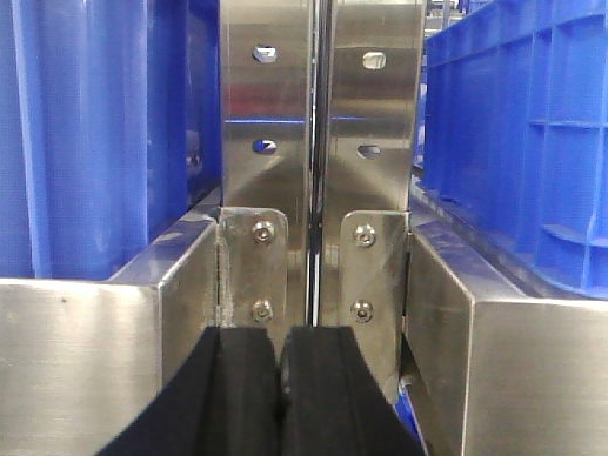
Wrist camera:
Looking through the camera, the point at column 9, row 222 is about 25.4 cm away.
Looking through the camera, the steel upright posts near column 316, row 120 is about 32.2 cm away.
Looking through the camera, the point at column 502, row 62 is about 36.6 cm away.
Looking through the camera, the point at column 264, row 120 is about 31.7 cm away.
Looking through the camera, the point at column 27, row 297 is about 21.1 cm away.
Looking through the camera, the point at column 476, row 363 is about 23.4 cm away.
